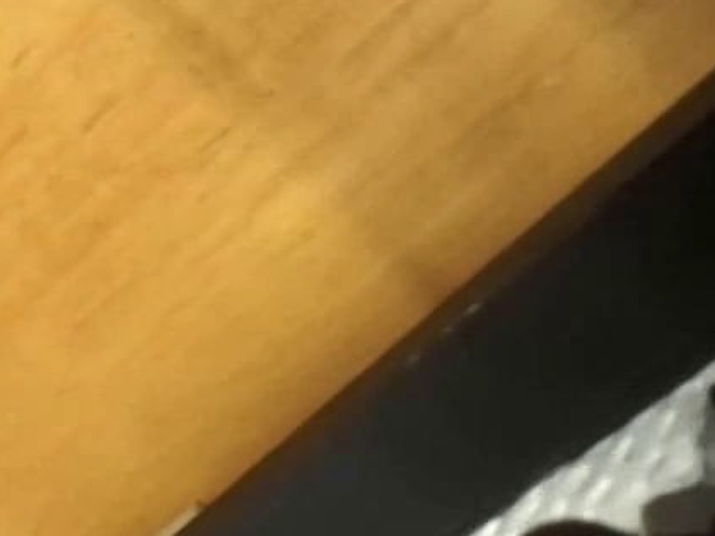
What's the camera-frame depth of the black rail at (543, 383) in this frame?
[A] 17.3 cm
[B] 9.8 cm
[A] 17.3 cm
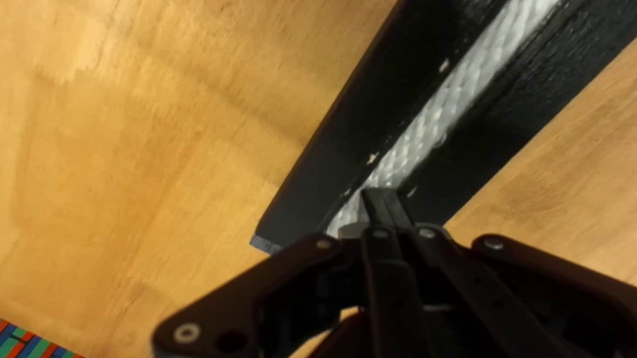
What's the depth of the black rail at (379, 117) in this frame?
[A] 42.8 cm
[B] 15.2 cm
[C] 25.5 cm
[B] 15.2 cm
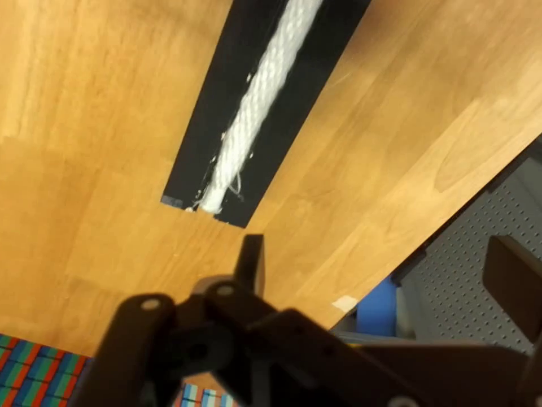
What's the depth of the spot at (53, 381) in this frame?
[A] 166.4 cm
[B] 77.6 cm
[B] 77.6 cm
